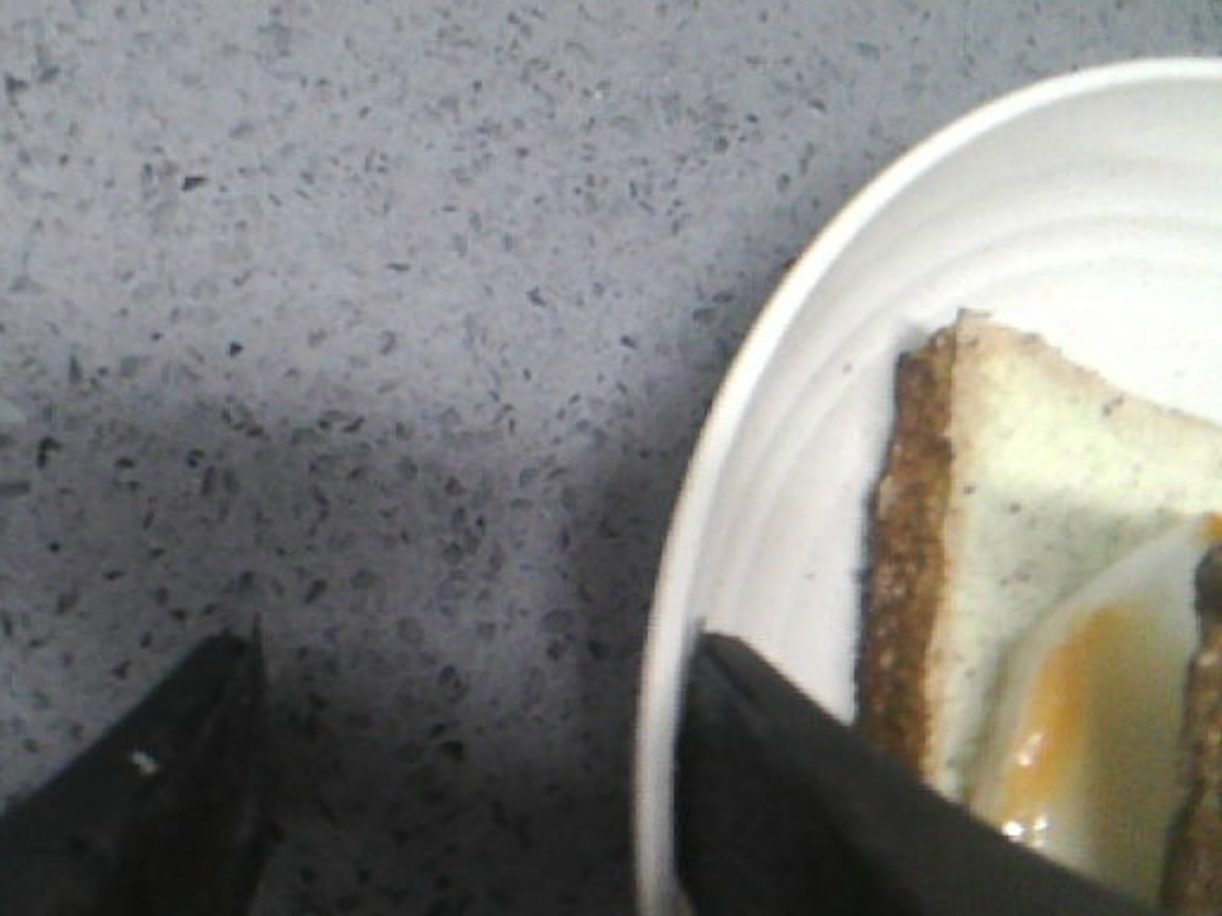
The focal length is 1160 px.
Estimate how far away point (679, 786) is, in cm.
11.3
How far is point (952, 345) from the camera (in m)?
0.142
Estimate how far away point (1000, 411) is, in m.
0.140
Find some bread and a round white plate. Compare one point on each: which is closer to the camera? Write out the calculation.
Bread: pixel (1028, 473), depth ≈ 13.8 cm
Round white plate: pixel (1061, 212), depth ≈ 15.9 cm
Compare the depths: 13.8 < 15.9
Closer: bread
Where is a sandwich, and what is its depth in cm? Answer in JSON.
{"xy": [1035, 665], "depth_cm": 12.7}
